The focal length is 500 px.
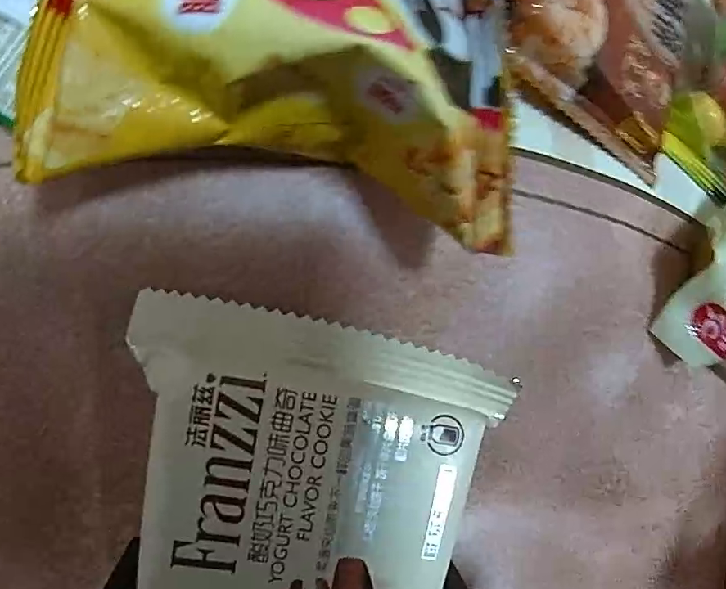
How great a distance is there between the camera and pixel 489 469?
0.439 feet

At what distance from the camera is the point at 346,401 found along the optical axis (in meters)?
0.09

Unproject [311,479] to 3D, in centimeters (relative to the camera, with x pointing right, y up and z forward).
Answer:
(-0.9, -3.5, 8.9)

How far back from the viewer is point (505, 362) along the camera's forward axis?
12.8cm

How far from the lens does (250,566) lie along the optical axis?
0.08m

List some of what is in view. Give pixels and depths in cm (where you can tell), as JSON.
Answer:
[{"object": "yellow panda chip bag", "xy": [262, 37]}, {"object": "cream Franzzi chocolate cookie pack", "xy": [310, 511], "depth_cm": 8.8}, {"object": "brown biscuit pack", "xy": [589, 4]}]

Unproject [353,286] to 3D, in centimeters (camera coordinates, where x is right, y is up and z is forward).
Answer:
(-0.2, 0.2, 12.0)

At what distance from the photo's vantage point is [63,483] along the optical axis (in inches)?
3.87

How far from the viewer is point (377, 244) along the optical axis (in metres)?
0.12

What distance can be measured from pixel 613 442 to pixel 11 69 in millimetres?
197

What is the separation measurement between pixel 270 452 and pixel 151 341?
0.03 metres

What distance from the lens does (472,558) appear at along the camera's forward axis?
0.13m

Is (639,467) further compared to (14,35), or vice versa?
(639,467)

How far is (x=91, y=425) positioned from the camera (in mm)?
102

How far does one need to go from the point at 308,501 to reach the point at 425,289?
6.0 cm

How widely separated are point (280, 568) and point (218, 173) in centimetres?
8.8

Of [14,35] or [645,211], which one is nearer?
[14,35]
